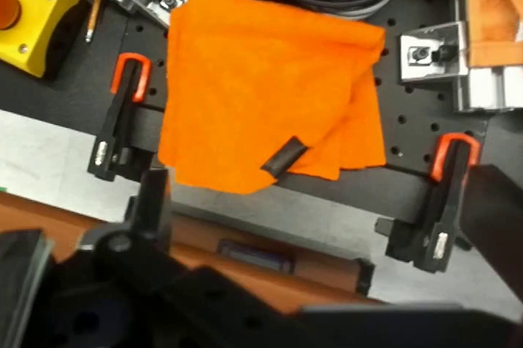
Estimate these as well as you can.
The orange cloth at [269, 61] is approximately 16.8cm in width.
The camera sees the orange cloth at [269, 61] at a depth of 42.2cm.
